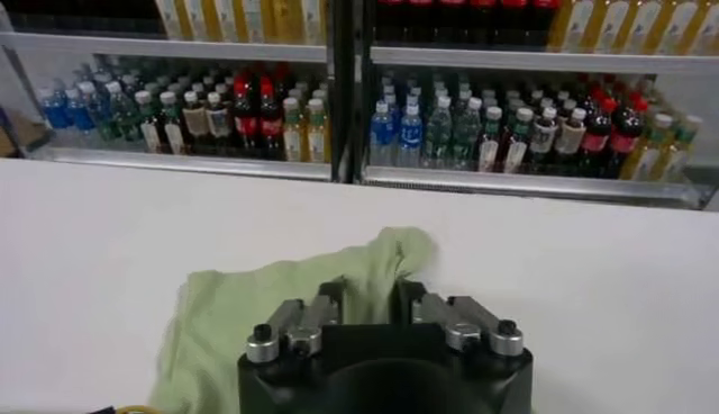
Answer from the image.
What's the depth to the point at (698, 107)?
36.2 in.
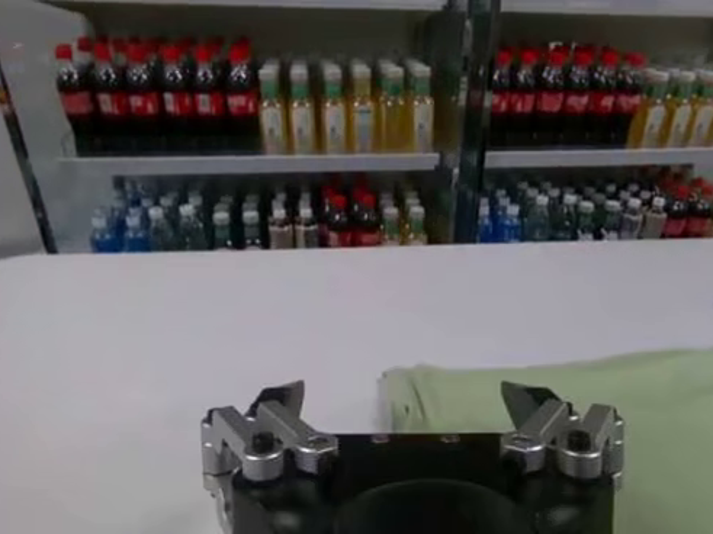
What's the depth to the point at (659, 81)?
46.4 in.
